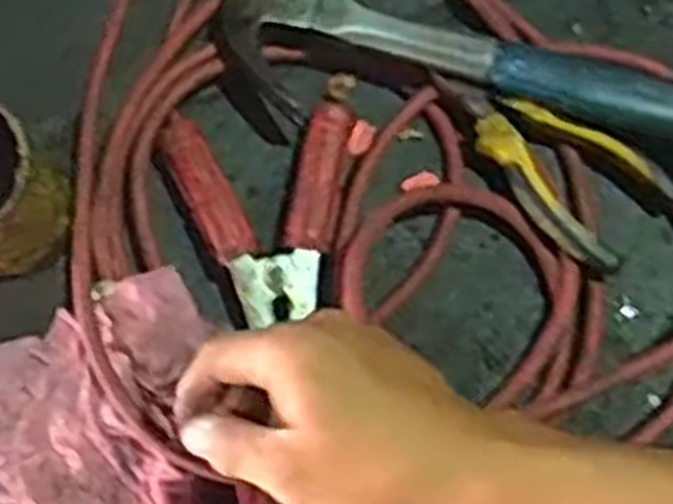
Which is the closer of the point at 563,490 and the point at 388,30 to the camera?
the point at 563,490

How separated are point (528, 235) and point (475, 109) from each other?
0.257ft

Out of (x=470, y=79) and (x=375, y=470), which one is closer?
(x=375, y=470)

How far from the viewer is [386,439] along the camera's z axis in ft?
1.372

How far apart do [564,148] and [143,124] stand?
0.804 feet

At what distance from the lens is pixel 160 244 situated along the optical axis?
2.056 feet

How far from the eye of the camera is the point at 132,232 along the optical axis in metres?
0.606

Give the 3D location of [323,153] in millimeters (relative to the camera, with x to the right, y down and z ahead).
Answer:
(-8, -56, 601)

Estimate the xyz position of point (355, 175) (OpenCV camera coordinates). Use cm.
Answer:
(1.1, -4.4, 61.3)

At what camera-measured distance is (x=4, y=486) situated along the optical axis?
23.26 inches

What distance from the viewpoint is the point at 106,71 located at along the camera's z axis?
2.079ft

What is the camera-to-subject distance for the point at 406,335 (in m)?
0.606

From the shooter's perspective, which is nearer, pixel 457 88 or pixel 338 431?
pixel 338 431

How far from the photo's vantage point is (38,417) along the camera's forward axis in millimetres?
593

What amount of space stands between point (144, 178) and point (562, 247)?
0.239m

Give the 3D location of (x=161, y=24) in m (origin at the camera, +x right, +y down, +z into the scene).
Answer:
(-0.108, -0.141, 0.652)

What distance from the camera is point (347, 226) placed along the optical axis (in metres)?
0.602

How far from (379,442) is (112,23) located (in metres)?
0.343

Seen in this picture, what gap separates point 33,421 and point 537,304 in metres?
0.294

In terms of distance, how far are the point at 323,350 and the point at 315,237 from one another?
0.525 feet

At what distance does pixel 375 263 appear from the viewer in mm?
625
